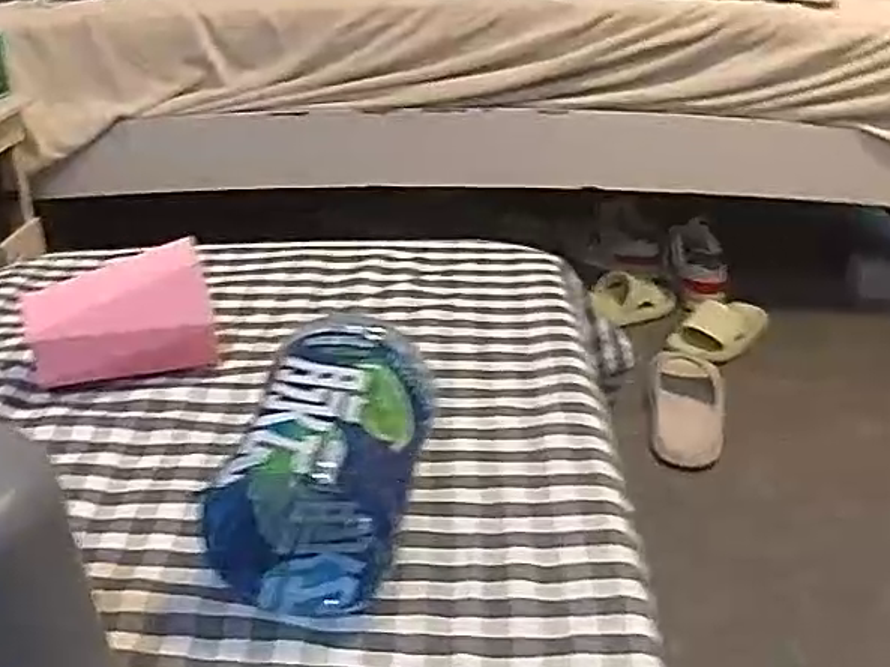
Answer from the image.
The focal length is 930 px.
- The blue lime-drink bottle at x=302, y=510 would end up on which side, right or left, if the picture were turned through 360°?
- left
- Numbering the items starting from the image's left edge, which gets number 1, the pink block at x=128, y=319 or the blue lime-drink bottle at x=302, y=510?
- the pink block
